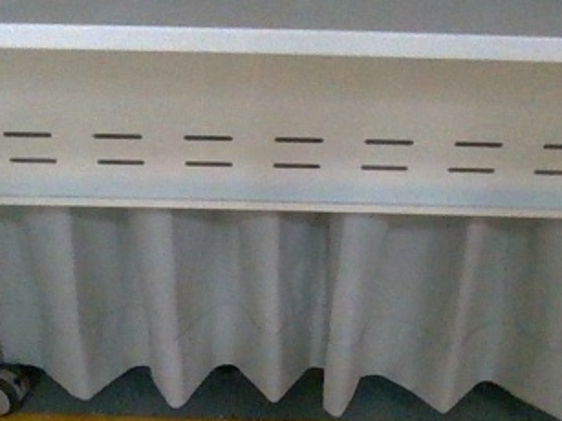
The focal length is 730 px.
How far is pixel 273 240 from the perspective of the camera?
0.803m

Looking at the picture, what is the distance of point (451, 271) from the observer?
85.4 centimetres

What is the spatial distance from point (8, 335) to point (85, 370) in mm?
109

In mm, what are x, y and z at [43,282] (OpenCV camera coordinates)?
(-270, 82, 811)

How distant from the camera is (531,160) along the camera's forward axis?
753 mm

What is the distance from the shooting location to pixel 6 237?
82.0cm

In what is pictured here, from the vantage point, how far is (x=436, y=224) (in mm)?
836

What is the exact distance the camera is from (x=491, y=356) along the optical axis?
36.47 inches

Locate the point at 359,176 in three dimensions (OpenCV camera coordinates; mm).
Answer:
(78, -32, 753)

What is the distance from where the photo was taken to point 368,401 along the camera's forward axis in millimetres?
951

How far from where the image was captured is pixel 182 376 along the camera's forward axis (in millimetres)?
867

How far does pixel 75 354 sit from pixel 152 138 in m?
0.302

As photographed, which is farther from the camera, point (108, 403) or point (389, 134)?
point (108, 403)

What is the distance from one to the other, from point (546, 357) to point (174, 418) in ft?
1.511

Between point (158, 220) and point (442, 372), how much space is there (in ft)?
1.297

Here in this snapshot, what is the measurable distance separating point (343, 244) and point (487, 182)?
6.30 inches

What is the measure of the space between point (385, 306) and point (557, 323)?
0.638 feet

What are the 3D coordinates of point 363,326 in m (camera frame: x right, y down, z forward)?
(0.096, 0.137, 0.854)

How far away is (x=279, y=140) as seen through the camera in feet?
2.393
